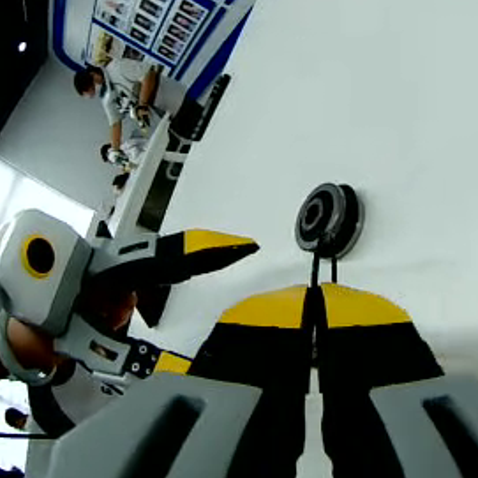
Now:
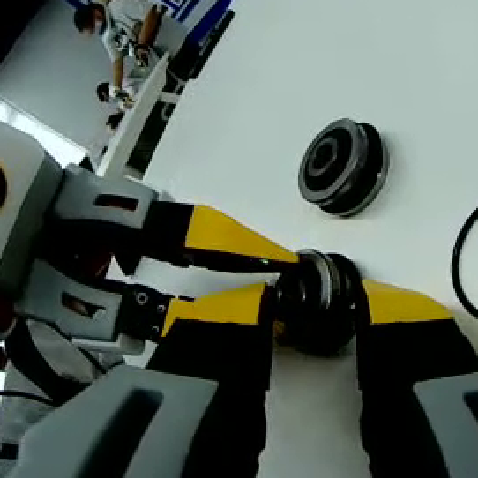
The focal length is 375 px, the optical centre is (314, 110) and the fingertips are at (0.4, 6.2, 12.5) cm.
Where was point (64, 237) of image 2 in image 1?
[96, 290]
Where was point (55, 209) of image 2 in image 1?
[89, 269]
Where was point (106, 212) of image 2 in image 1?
[128, 256]
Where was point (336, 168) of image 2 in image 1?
[322, 223]
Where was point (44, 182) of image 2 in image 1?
[80, 252]
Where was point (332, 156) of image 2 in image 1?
[319, 213]
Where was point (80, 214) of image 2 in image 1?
[108, 265]
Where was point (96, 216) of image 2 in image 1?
[120, 261]
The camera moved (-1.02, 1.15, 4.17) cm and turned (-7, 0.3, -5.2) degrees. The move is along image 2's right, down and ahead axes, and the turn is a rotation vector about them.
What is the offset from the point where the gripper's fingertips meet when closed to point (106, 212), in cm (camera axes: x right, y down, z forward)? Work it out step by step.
In image 1: (128, 256)
Lens distortion: too large to triangulate
Depth by eye: about 14.9 cm
Right of the camera: about -9.5 cm
Down from the camera: about 4.7 cm
From the fingertips = (right, down, depth) - fingertips = (-9.5, 4.7, 14.9) - (0.4, 6.2, 12.5) = (-9.9, -1.5, 2.4) cm
Would the fingertips close on that exact spot? no
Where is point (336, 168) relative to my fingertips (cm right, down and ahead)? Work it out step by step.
In image 1: (322, 223)
Lens distortion: small
Without the rotation = (322, 223) rotated by (7, -0.3, 5.2) degrees = (312, 175)
Shift in x = 312 - 336 = -24 px
Pixels from centre = 312 - 314 = -2 px
Depth = (focal length * move right - pixels from centre * move ahead) / shift = (375 * (-1.02) - (-2) * 4.17) / (-24) = (-382.5 - (-8.34)) / (-24) = -374.16 / (-24) = 15.6 cm
Right of the camera = (x - centre x) * depth / focal length = (336 - 314) * 15.6 / 375 = 0.9 cm
Down from the camera = (y - centre y) * depth / focal length = (168 - 110) * 15.6 / 375 = 2.4 cm
From the fingertips = (right, down, depth) - fingertips = (0.9, 2.4, 15.6) - (0.4, 6.2, 12.5) = (0.5, -3.8, 3.1) cm
Would the fingertips close on that exact spot? no
